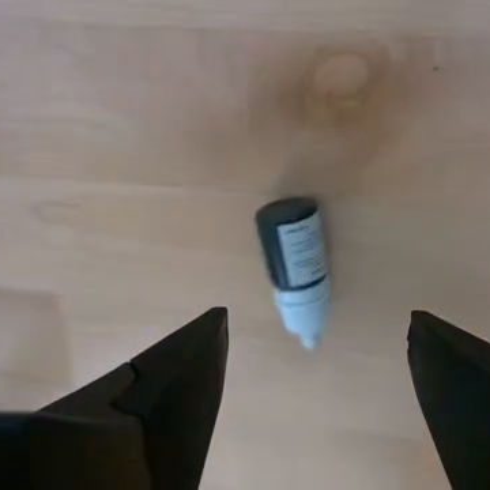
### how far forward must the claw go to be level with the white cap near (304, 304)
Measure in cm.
I'd say 3.2 centimetres.

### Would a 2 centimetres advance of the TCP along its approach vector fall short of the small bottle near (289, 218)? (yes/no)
yes

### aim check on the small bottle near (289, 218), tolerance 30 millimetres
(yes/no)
yes

